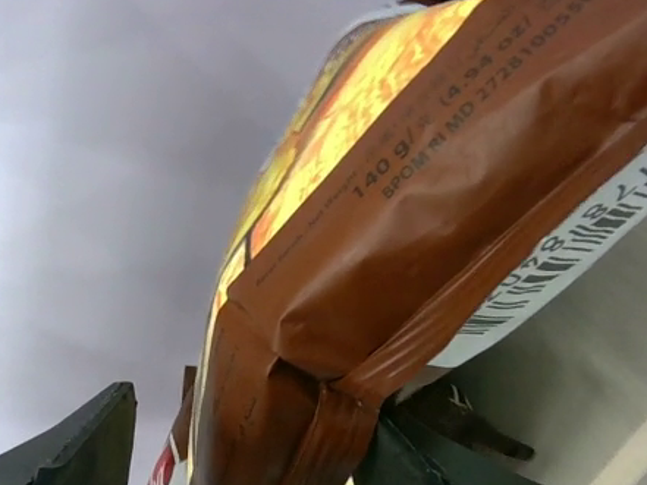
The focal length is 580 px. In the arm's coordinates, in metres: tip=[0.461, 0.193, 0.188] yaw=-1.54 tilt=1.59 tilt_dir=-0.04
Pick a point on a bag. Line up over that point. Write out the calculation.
Bag: at (468, 126)
Where the gripper would land: (603, 454)
Offset right in the picture ≈ 0.084 m (measured parallel to the ground, though from here the point appears left of the landing spot)
Offset up in the picture ≈ -0.004 m
Picture right, in the arm's axes = (cos(yaw), sin(yaw)) = (cos(-1.54), sin(-1.54)) = (0.031, -1.000)
Picture up, in the arm's axes = (-sin(yaw), cos(yaw)) = (1.000, 0.031)
Move = offset right × picture right + offset up × picture up = 0.084 × (0.031, -1.000) + (-0.004) × (1.000, 0.031) = (-0.001, -0.084) m
Target = tip + move = (0.461, 0.193) + (-0.001, -0.084) = (0.460, 0.109) m
Length of the move = √((-0.001)² + (-0.084)²) = 0.084 m
Lined up to begin with (within 0.02 m)? 0.084 ≥ 0.02, so no
